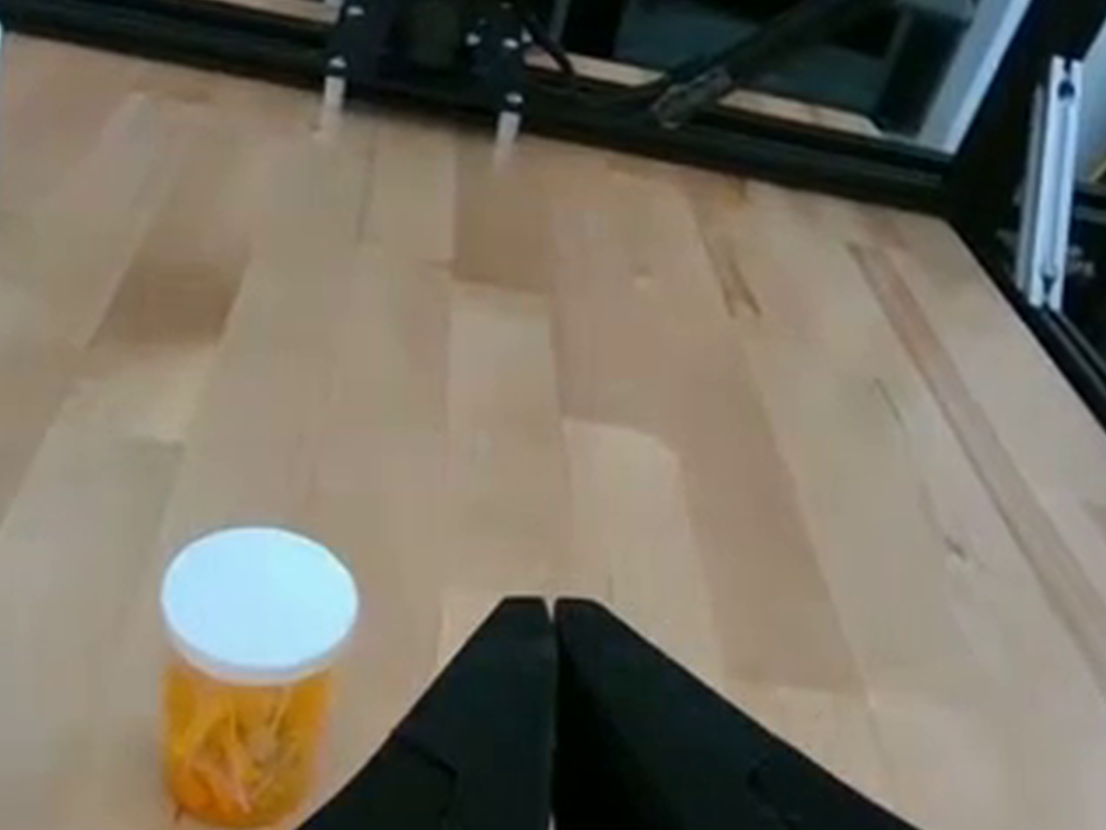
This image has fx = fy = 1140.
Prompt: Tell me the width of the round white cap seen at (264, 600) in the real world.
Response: approximately 1.7 inches

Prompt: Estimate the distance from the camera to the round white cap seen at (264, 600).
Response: approximately 10.3 inches

